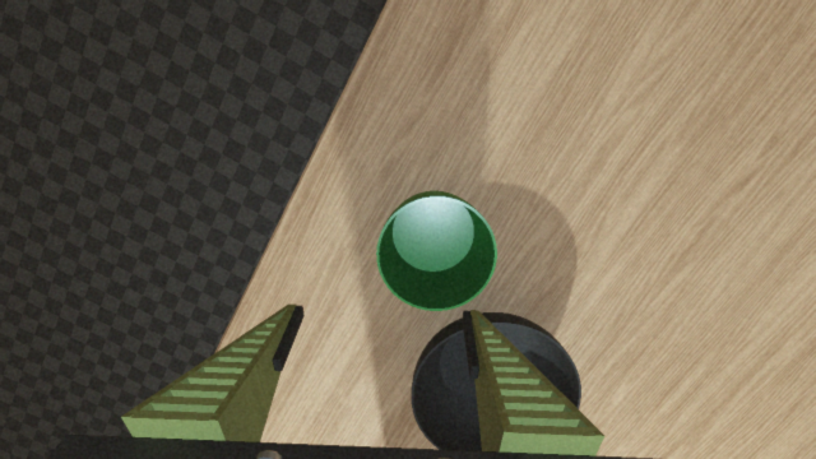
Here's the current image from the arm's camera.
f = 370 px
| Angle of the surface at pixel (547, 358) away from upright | 43° |
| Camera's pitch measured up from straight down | 15° |
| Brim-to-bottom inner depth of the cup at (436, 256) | 5 cm |
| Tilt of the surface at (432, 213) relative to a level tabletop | 0° |
